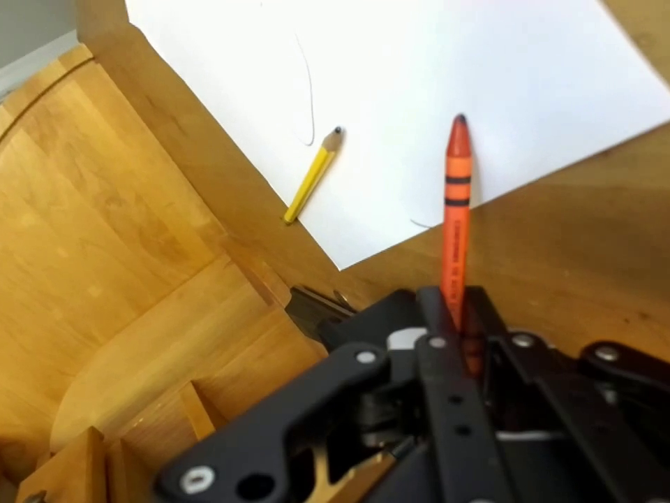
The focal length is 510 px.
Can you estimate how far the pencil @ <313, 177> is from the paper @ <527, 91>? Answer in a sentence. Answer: The distance from the paper @ <527, 91> to the pencil @ <313, 177> is 15.3 centimeters.
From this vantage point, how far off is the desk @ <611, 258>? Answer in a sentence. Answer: The depth at the desk @ <611, 258> is 13.3 centimeters.
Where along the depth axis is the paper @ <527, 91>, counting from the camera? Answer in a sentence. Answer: The distance from the camera to the paper @ <527, 91> is 11.9 centimeters.
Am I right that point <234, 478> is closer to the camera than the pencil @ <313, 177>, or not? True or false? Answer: True
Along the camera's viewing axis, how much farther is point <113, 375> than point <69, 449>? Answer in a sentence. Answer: Depth-wise, point <113, 375> exceeds point <69, 449> by 12.4 centimeters.
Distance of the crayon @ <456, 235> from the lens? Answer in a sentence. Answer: The estimated depth of the crayon @ <456, 235> from the camera is 15.0 centimeters.
